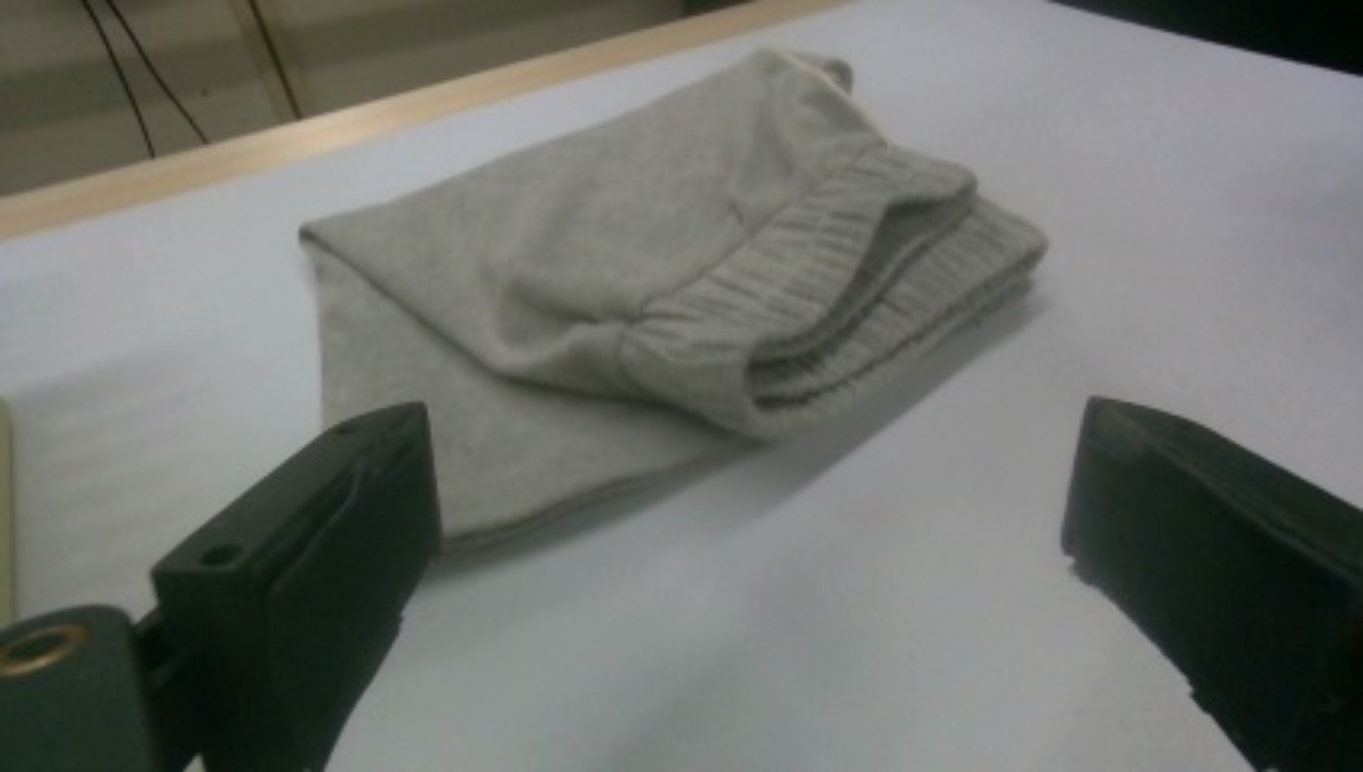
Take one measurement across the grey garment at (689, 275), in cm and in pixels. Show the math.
True span ≈ 21.7 cm
Endpoints: (326, 414), (966, 171)
Span in pixels = √((966 - 326)² + (414 - 171)²) = 685 px
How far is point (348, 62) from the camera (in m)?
1.31
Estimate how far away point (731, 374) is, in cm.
17.3
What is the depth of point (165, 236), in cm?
28.3
